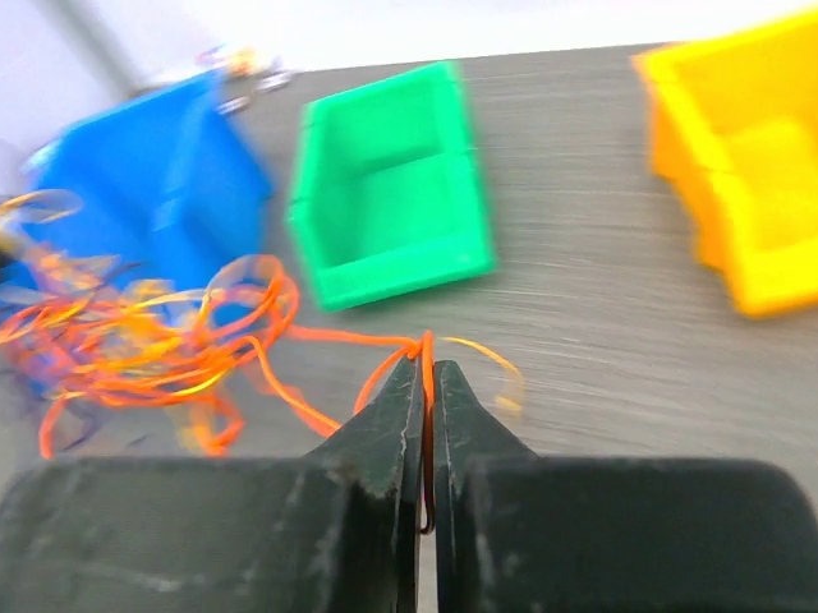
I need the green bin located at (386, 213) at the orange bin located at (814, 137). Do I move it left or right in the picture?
right

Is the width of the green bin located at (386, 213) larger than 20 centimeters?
no

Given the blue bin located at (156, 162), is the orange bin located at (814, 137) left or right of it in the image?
right

